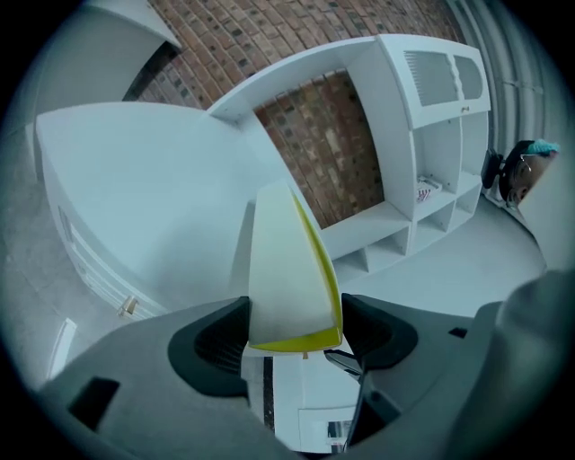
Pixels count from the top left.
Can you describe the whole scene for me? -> A gripper holds a pale block-like object with yellow-green edges in front of a white surface. Behind it is a white furniture unit with open compartments and a patterned door panel, with reddish-brown brick showing through and above it. The view is rounded and dark at the corners, as if through a fisheye lens.
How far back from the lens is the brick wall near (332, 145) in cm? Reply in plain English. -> 57.8 cm or so.
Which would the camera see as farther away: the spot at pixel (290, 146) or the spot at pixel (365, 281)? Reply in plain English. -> The spot at pixel (365, 281) is the farther one.
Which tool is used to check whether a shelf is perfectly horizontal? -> A spirit level
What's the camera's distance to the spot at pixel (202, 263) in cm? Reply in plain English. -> Maybe 17.4 cm.
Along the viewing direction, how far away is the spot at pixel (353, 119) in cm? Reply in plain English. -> About 49.7 cm.
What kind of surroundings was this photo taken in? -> It looks like an indoor space with exposed brick and white furniture that has open compartments.
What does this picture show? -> It shows a wide-angle view of a gripper holding a pale object with yellow-green edges near white furniture and brickwork.
